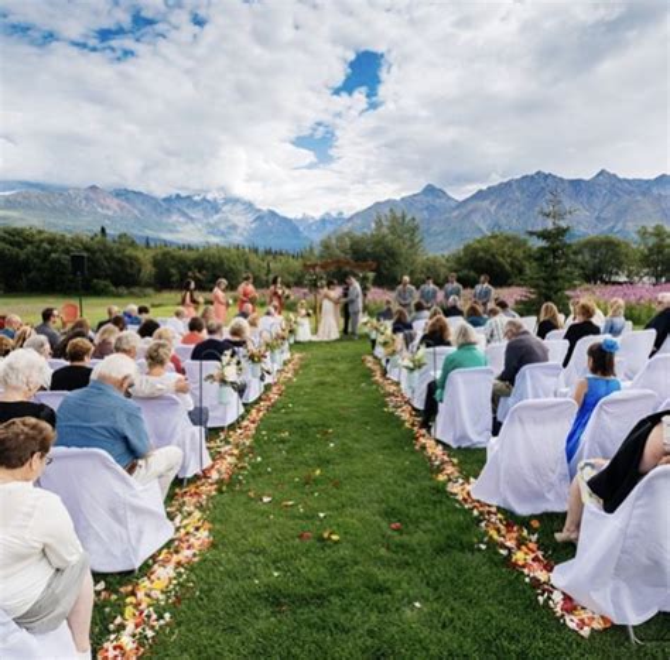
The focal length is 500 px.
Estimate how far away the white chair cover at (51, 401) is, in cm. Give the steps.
Edges: (34, 397), (65, 397)
Real span ≈ 26.7 cm
Span in pixels = 65 − 34 = 31 px
Distance = focal length × real span / span in pixels = 500 × 26.7 / 31 = 430.6 cm
